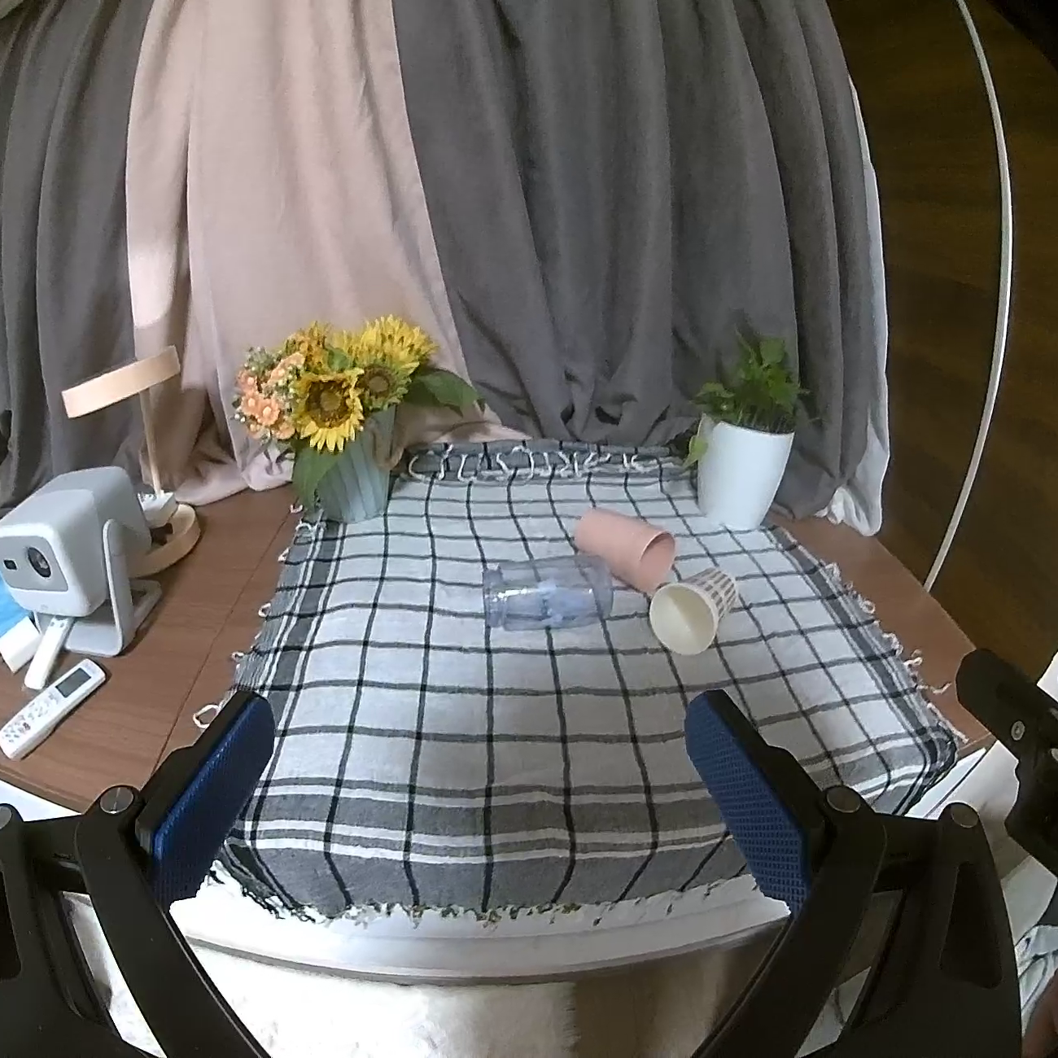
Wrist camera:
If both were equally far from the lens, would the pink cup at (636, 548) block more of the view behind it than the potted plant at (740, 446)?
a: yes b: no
b: no
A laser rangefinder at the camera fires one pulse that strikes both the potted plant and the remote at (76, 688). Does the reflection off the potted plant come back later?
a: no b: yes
b: yes
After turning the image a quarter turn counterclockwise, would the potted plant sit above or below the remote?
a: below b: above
b: above
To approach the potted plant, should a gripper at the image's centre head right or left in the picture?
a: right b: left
a: right
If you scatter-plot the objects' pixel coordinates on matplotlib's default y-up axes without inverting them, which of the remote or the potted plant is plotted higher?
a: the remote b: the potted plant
a: the remote
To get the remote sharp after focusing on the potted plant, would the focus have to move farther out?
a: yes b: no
b: no
